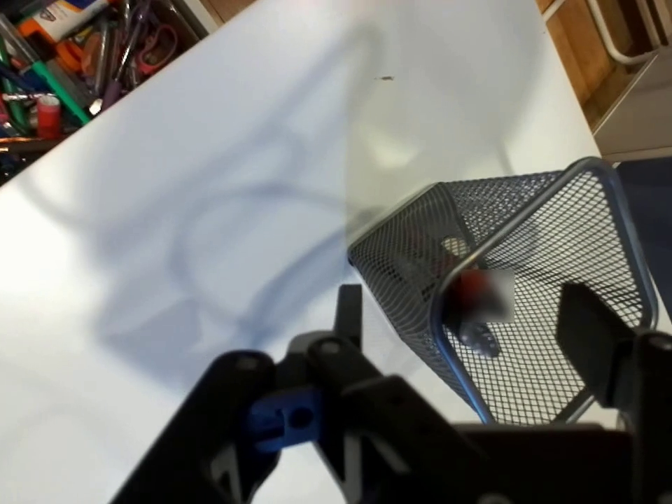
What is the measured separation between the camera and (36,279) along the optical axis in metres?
0.23

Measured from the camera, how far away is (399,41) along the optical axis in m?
0.27

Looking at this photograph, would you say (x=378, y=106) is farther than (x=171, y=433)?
Yes

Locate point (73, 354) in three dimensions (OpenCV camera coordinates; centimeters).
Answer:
(-12.0, 4.7, 24.4)

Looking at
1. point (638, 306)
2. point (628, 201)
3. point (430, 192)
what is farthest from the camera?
point (628, 201)

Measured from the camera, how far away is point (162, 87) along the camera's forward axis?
0.23 m

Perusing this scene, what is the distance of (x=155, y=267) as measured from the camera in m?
0.25

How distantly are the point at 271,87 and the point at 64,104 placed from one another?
1.150 ft

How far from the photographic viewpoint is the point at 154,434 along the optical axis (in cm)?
26.5

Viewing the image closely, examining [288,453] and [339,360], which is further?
[288,453]

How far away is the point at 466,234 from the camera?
0.23 meters

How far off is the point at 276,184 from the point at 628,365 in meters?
0.18

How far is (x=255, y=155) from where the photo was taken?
254 millimetres

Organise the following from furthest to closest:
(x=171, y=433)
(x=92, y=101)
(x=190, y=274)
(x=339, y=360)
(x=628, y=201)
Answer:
1. (x=628, y=201)
2. (x=92, y=101)
3. (x=190, y=274)
4. (x=339, y=360)
5. (x=171, y=433)

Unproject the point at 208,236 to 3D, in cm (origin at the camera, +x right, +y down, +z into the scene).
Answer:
(-6.2, -0.7, 25.4)

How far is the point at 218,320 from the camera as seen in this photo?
0.26 metres

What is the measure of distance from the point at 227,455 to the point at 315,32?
215 mm

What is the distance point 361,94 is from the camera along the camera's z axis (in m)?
0.27

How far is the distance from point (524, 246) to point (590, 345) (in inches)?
4.51

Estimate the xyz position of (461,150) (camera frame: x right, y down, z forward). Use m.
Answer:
(0.072, -0.059, 0.292)

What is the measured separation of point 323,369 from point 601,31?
4.761ft

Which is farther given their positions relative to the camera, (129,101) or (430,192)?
(430,192)

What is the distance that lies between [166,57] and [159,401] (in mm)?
404
